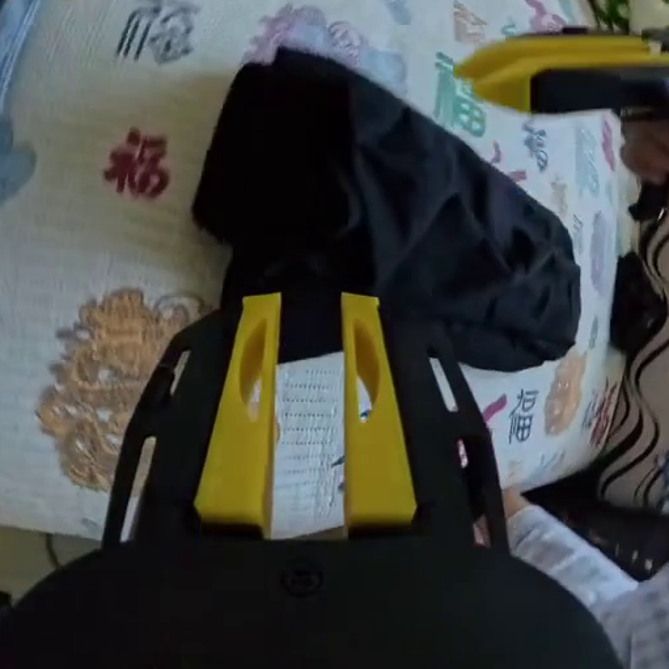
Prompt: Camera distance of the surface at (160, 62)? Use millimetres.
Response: 226 millimetres

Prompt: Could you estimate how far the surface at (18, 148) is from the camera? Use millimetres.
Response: 188 millimetres

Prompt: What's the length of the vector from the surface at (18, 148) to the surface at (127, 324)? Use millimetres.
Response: 167 millimetres

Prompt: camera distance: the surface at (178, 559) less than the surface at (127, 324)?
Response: yep

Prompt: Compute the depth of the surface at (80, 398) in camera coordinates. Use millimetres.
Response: 249 millimetres

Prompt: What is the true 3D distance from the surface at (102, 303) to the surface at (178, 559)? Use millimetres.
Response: 258 millimetres

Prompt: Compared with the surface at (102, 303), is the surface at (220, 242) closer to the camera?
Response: nope

